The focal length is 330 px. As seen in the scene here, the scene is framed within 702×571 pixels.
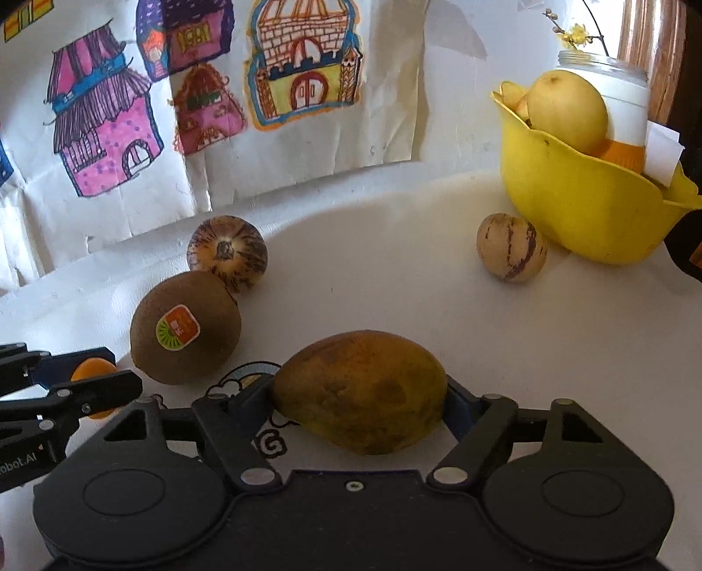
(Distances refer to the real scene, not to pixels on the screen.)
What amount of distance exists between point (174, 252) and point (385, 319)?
6.60 inches

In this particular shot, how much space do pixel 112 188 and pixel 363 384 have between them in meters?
0.205

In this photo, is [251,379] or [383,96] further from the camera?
[383,96]

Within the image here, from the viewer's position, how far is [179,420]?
0.078 m

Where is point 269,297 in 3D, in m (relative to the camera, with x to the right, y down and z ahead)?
(-0.055, -0.004, 0.206)

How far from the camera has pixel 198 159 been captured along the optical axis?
7.28 inches

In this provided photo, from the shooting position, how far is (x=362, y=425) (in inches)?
4.03

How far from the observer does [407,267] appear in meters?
0.221

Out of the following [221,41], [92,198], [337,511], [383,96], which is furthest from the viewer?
[383,96]

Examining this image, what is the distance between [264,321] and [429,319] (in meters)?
0.099

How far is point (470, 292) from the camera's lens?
0.675 ft

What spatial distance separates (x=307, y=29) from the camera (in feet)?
0.516

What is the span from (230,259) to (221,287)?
0.087ft

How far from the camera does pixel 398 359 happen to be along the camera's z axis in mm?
108

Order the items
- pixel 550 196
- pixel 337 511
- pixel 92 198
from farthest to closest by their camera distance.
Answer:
pixel 550 196 > pixel 92 198 > pixel 337 511

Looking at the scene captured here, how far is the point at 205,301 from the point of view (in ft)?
0.481

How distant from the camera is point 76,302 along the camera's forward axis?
0.198m

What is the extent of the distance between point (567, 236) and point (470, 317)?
11.1 cm

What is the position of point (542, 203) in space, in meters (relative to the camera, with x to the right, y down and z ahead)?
(0.141, -0.075, 0.210)

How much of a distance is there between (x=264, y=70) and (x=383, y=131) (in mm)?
111

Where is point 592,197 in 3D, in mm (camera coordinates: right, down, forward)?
(156, -69, 166)

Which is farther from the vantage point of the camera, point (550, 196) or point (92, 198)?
point (550, 196)

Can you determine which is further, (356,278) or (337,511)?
(356,278)
